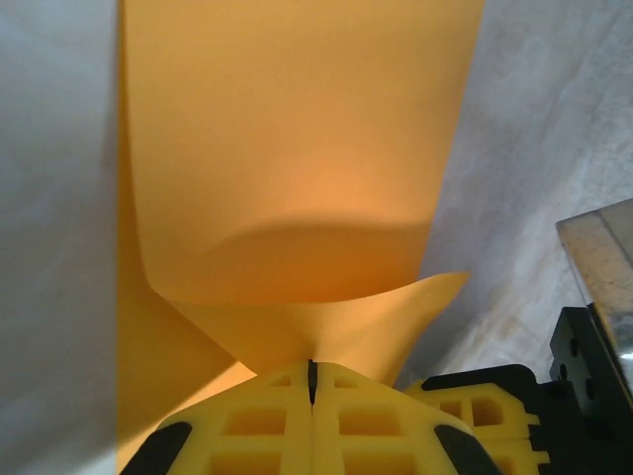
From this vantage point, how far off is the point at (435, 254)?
5.9 inches.
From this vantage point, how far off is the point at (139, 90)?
2.7 inches.
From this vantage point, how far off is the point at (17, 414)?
2.7 inches.
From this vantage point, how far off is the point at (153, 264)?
3.1 inches.
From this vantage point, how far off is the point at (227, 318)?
3.5 inches.
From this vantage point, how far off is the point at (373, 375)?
4.8 inches.
